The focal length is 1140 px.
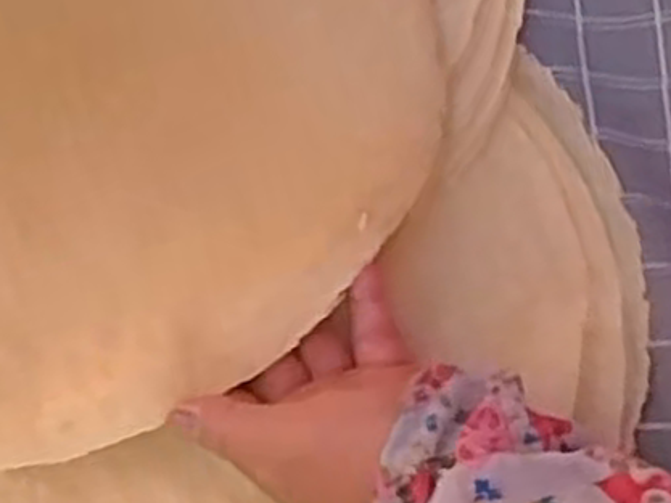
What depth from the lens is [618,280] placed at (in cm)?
50.5

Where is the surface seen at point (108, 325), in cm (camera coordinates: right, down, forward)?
(-9.2, 2.9, 47.1)

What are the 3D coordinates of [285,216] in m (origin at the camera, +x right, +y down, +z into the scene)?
(-0.021, -0.016, 0.487)

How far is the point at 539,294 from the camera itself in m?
0.505

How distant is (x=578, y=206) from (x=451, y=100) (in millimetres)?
77

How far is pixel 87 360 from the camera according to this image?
464 mm

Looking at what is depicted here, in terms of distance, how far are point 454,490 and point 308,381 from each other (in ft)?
0.350

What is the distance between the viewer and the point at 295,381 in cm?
46.8

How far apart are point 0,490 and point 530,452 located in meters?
0.209

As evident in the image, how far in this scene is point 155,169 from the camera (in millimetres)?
512

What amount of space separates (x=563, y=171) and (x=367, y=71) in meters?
0.102

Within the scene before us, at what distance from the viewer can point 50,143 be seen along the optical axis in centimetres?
52.3

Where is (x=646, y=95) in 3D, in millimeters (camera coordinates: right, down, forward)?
(152, -77, 556)

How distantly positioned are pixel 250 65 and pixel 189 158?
0.060 metres

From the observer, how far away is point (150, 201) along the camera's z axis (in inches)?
19.78

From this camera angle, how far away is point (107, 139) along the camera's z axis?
524 mm

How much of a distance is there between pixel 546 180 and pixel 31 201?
9.12 inches

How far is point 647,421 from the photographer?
1.607 ft
